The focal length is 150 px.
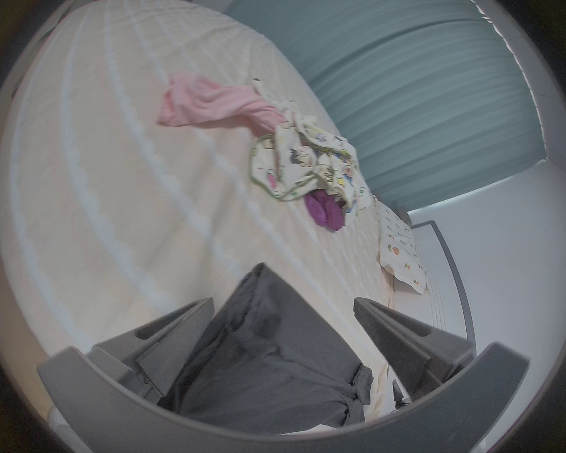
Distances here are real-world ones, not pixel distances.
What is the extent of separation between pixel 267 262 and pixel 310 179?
0.167 meters

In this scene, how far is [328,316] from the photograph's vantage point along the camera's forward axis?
10.73 inches

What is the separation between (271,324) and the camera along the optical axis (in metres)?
0.168

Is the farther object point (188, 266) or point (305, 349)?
point (305, 349)

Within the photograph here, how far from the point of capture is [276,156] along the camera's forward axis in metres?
0.256

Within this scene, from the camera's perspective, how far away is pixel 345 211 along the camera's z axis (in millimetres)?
307

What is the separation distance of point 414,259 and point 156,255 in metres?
1.082

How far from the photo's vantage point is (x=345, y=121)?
1182 mm

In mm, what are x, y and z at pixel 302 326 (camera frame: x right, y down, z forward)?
(30, 150, 204)

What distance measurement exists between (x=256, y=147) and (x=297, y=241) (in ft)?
0.584

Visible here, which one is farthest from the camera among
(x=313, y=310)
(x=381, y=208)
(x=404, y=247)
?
(x=381, y=208)

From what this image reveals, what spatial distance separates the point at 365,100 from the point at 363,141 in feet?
1.238

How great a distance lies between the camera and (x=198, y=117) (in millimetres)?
162

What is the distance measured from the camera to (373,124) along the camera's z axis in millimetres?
1083

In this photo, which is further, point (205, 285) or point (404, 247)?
point (404, 247)

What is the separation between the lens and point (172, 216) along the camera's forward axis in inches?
5.21

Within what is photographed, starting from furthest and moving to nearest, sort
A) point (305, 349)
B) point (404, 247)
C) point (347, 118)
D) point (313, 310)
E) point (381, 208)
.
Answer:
point (347, 118)
point (381, 208)
point (404, 247)
point (313, 310)
point (305, 349)

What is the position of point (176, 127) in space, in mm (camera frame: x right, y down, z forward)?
(-137, -128, 152)

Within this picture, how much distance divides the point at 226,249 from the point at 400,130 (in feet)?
5.393

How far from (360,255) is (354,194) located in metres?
0.298

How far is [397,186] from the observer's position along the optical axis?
1310 millimetres

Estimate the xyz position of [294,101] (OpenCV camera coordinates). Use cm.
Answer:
(4.4, -47.8, 48.2)

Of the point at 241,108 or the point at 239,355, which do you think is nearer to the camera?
the point at 239,355
